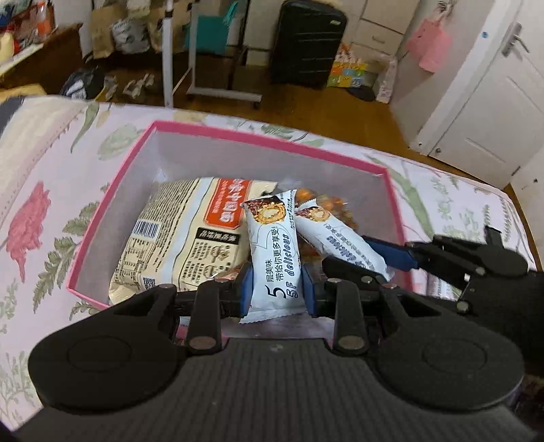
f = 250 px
Input: Let me know the depth of pixel column 235, row 156. Measure in millimetres.
Output: About 292 mm.
Input: Pick the farther one: pixel column 357, row 274 or pixel column 363, row 88.
Output: Pixel column 363, row 88.
Input: For the log: distance between pixel column 373, row 98 and pixel column 85, row 249 (millimetres)?
Output: About 1772 mm.
Input: Determine whether pixel column 85, row 249 or pixel column 198, row 212 is closer to the camera.
Output: Pixel column 85, row 249.
Input: Which has more distance from the camera: pixel column 98, row 157 or pixel column 373, row 98?
Output: Pixel column 373, row 98.
